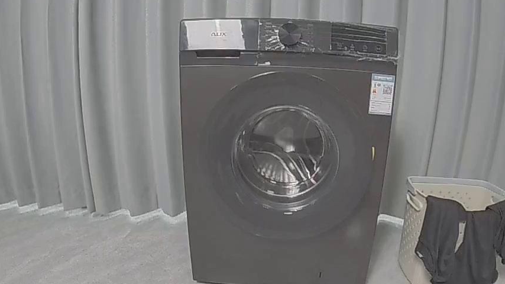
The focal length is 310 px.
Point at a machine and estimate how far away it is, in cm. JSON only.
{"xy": [286, 102], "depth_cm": 79.7}
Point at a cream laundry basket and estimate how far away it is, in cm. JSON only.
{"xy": [475, 193], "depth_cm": 110.7}
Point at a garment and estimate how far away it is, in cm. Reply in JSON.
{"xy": [463, 273], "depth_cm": 90.9}
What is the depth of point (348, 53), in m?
0.746
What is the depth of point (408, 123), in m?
1.377
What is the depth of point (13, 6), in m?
1.111
